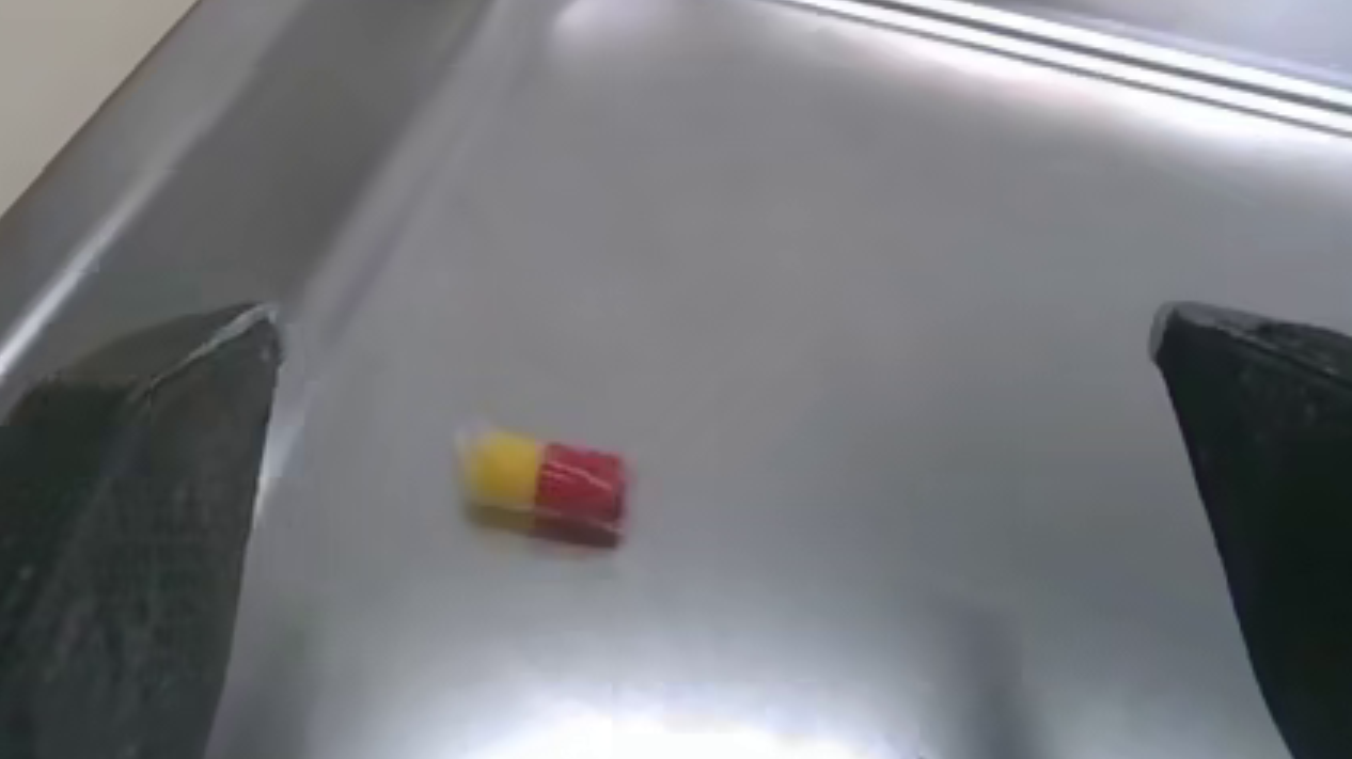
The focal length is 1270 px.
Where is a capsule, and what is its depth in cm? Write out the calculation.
Location: (546, 475)
Endpoints: (462, 471), (625, 504)
Size in pixels = sqrt((625 - 462)**2 + (504 - 471)**2) = 166 px
True size ~ 1.7 cm
Distance = focal length * true size / size in pixels = 1270 * 1.7 / 166 = 13.0 cm
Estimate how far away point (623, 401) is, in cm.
14.0
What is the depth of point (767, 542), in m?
0.129
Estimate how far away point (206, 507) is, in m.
0.083
